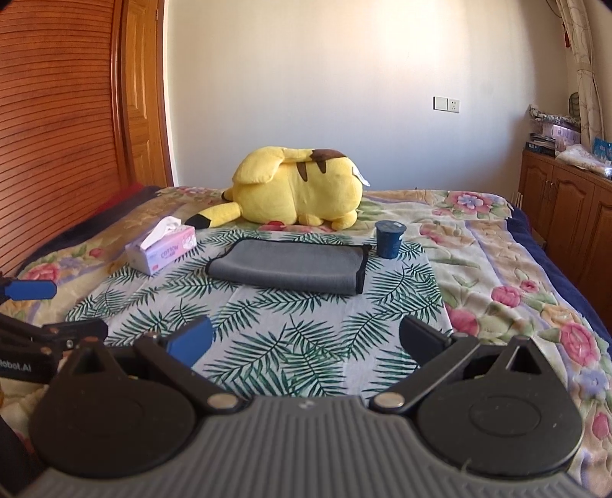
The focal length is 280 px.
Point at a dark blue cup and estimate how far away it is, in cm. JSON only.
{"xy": [389, 232], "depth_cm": 55.7}
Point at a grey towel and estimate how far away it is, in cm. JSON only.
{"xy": [305, 267], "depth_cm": 53.8}
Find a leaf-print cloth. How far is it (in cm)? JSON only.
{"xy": [279, 343], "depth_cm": 37.6}
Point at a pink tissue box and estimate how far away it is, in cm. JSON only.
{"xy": [149, 260], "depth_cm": 51.6}
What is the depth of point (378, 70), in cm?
139.5
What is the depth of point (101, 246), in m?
0.642
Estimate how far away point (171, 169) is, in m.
1.902
